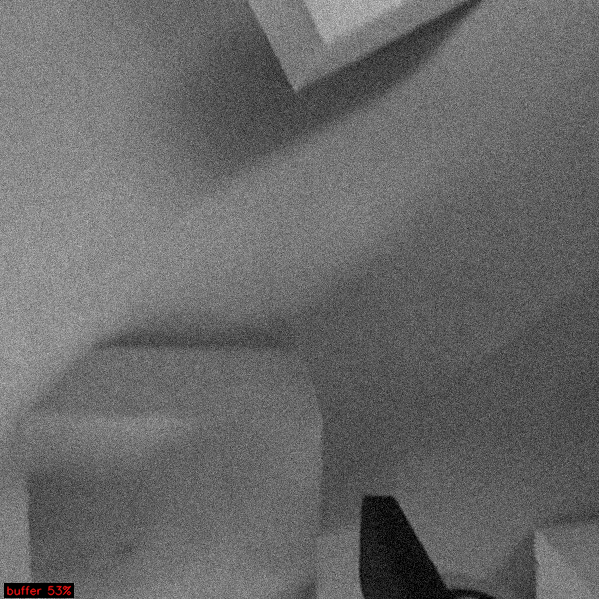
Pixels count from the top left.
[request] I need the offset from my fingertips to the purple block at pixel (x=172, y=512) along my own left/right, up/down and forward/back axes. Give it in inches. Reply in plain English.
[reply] Relative to the gripper's fingertips, the purple block at pixel (x=172, y=512) is positioned 0.1 in to the right, 0.8 in up and 1.2 in back.
